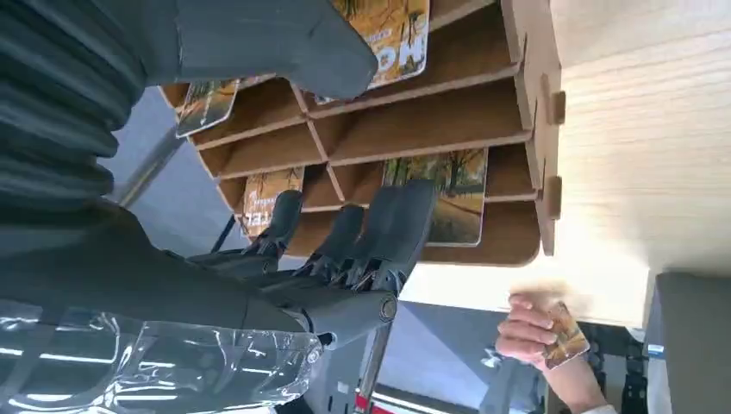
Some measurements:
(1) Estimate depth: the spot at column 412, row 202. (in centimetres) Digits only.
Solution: 15.1
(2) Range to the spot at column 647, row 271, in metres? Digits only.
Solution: 0.375
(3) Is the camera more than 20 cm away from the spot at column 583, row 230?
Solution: Yes.
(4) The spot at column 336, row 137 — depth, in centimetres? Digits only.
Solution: 19.6
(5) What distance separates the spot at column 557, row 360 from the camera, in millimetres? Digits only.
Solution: 430
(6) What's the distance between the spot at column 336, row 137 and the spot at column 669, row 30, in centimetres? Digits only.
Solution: 18.4
